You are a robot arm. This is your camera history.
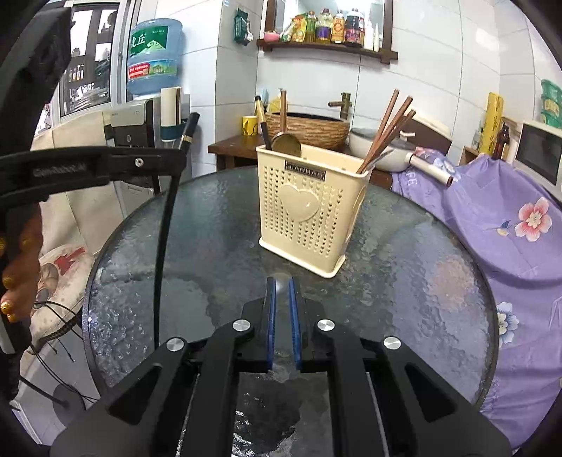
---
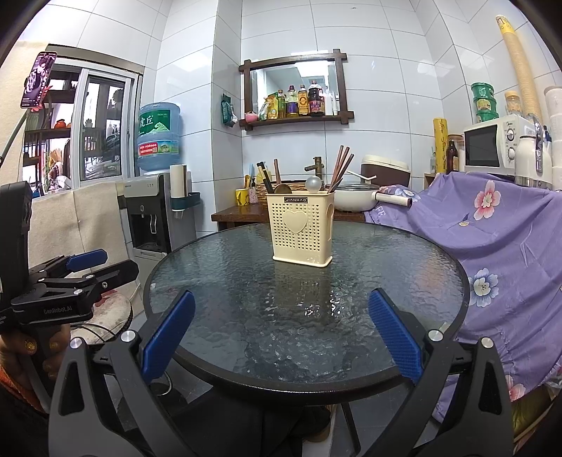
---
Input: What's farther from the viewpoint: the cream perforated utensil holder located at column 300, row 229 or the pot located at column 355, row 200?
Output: pot
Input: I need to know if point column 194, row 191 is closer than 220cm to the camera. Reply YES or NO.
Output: YES.
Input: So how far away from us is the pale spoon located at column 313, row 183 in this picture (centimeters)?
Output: 46.1
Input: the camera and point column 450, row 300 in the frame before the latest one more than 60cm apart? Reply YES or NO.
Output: NO.
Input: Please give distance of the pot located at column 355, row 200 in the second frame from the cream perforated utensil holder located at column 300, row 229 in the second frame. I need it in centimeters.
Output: 60.0
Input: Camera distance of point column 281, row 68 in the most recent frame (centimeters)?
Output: 127.0
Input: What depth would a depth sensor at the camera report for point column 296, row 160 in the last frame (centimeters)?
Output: 142.5
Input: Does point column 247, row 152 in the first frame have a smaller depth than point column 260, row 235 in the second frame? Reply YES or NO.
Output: NO.
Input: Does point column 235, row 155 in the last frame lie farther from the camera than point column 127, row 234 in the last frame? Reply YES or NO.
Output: YES.
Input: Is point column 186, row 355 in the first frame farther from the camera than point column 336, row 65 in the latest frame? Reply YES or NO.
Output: NO.
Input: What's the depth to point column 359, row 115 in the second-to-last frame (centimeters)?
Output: 102.3
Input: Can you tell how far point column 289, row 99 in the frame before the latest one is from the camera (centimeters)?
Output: 110.1
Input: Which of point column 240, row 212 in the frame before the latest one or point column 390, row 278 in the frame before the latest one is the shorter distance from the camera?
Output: point column 390, row 278 in the frame before the latest one
